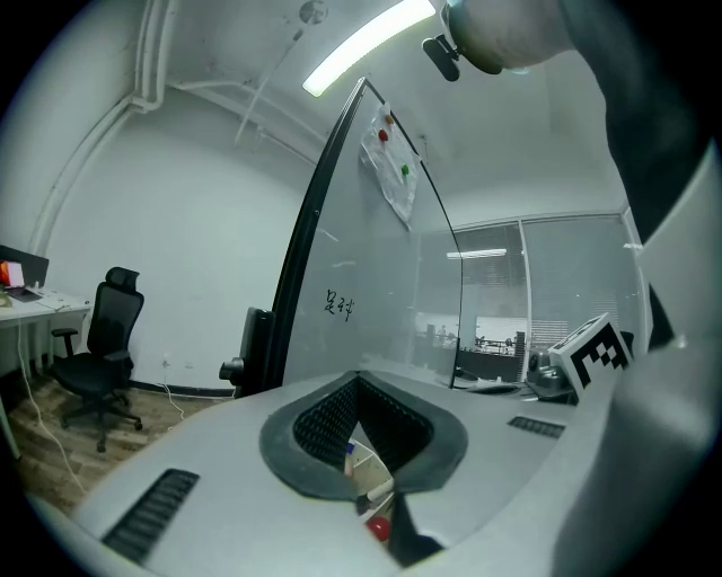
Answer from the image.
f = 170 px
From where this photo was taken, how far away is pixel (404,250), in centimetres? About 34.8 cm.
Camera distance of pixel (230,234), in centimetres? The depth is 155.6 cm.
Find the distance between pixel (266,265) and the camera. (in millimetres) Its depth is about 1881 mm.
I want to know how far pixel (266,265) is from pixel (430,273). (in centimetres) Just about 193.0 cm.
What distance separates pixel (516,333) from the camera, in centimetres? It's about 148.3 cm away.
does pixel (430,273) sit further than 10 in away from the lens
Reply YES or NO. YES.
